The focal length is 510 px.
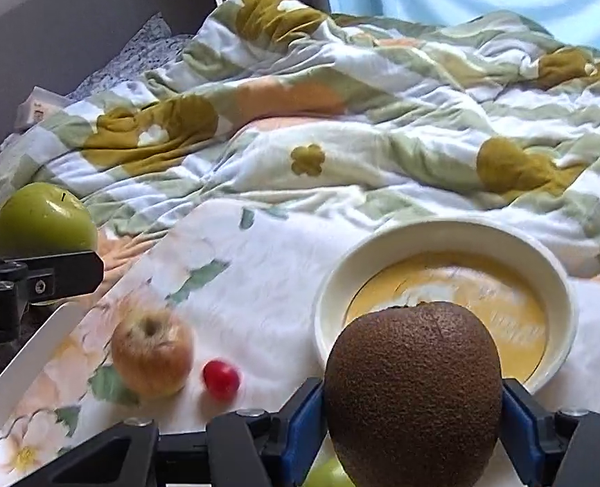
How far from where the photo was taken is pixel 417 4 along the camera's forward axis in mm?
1488

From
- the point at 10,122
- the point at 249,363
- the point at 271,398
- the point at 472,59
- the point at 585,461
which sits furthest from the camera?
the point at 10,122

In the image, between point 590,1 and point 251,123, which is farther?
point 590,1

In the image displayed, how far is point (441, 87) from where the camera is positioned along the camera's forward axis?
949mm

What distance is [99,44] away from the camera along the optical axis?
4.390 feet

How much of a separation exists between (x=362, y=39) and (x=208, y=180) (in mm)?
459

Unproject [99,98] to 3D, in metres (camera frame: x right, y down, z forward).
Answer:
(-0.491, -0.342, 1.139)

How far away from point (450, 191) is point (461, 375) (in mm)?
713

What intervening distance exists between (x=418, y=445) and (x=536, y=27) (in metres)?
1.347

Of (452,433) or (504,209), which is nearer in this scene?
(452,433)

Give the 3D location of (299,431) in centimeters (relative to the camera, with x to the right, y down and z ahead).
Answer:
(-0.1, 3.9, 10.4)

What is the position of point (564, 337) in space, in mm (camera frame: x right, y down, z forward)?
(178, 64, 314)

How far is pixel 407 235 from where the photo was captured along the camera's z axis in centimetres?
43.0

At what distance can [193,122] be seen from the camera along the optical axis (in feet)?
3.584

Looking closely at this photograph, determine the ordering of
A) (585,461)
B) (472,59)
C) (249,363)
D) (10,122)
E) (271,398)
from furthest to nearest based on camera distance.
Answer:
(10,122), (472,59), (249,363), (271,398), (585,461)

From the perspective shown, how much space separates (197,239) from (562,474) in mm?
498

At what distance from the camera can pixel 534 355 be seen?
0.333 metres

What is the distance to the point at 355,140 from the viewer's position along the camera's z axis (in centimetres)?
86.9

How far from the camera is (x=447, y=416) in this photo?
104 mm

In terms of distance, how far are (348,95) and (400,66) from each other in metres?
0.120

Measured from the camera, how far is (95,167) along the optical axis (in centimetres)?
103.4

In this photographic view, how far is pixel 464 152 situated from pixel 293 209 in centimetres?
28.9
